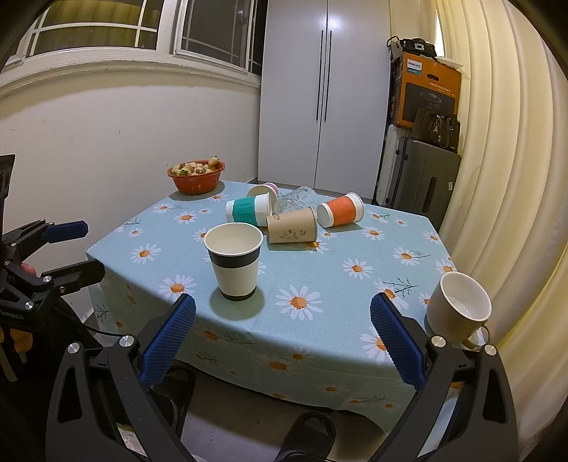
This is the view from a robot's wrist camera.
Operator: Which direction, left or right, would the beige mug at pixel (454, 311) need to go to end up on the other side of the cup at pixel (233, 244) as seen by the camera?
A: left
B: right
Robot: A
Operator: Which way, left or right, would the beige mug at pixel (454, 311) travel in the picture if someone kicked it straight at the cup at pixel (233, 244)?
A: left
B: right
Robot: A
